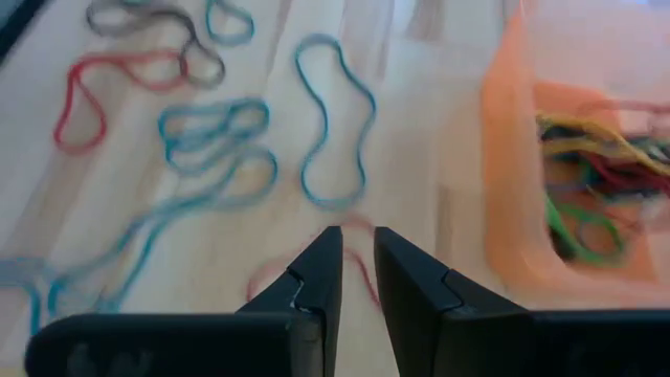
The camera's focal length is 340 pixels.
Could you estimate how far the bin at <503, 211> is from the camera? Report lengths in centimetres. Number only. 20.0
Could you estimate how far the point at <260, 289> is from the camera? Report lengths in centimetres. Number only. 19.4
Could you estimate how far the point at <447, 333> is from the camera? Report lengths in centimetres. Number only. 5.9
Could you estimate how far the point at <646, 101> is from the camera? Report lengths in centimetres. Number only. 27.1
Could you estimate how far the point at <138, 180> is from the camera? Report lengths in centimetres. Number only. 21.5
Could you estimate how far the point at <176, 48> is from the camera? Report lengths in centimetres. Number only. 25.9
